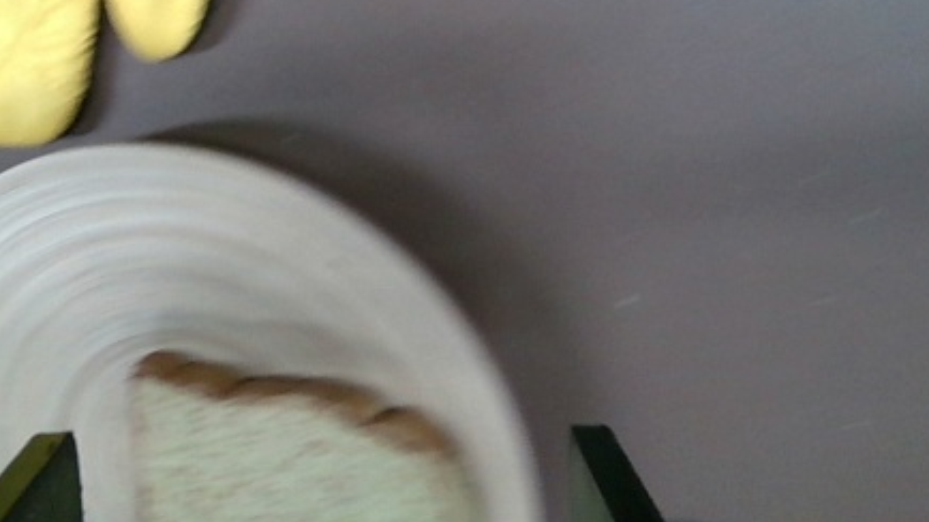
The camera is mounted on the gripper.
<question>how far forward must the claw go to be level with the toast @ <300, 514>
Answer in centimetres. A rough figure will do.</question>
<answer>16</answer>
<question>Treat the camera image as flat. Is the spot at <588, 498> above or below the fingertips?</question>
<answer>below</answer>
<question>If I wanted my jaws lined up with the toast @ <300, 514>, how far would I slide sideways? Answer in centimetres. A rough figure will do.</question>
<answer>2 to the left</answer>
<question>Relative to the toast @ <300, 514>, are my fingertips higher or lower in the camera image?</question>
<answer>higher</answer>
